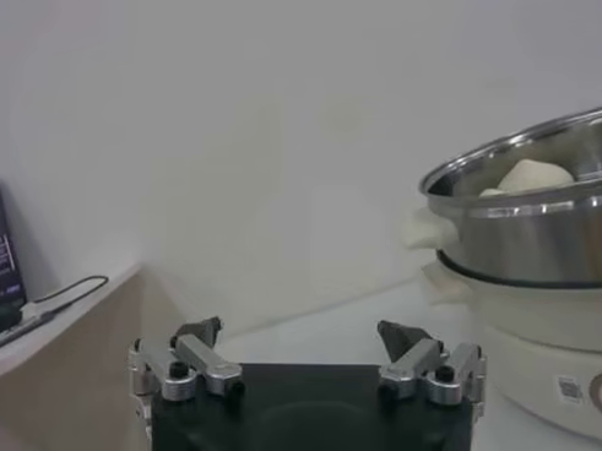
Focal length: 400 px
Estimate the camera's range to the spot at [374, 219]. 716 millimeters
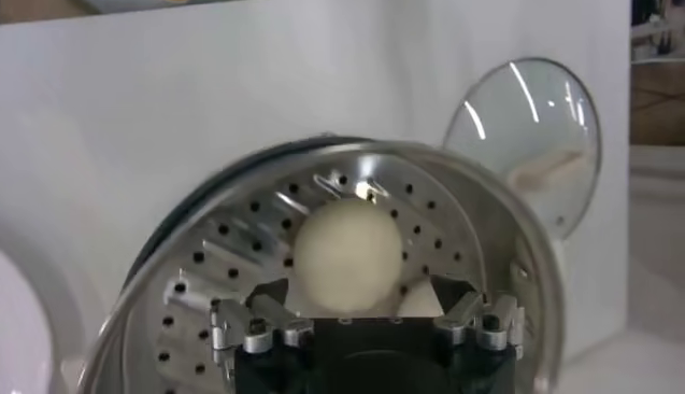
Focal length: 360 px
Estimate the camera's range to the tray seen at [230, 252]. 233 millimeters
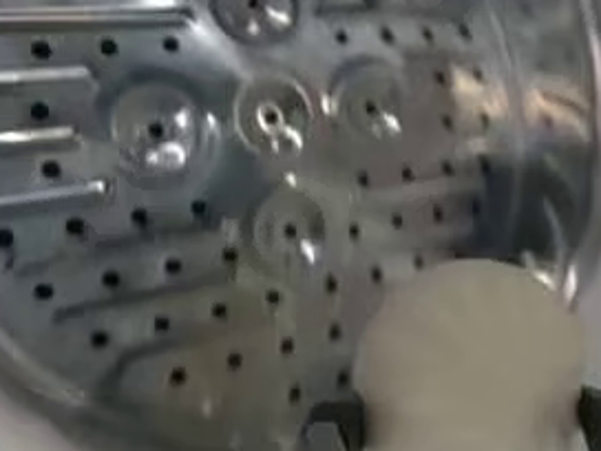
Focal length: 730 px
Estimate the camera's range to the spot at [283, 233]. 354 millimeters
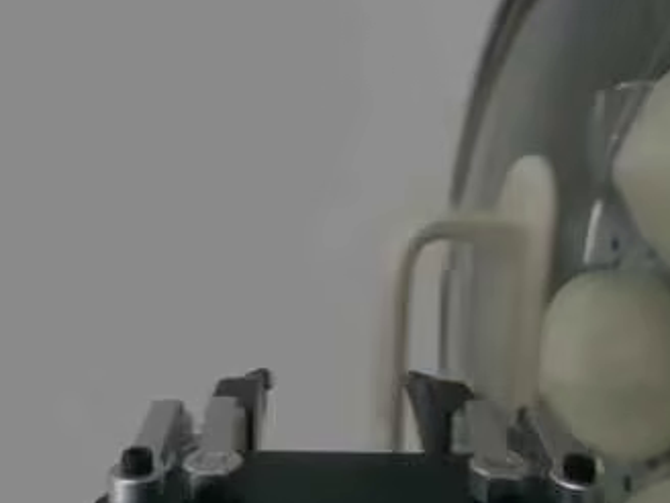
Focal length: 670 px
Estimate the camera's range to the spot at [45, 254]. 510 millimeters
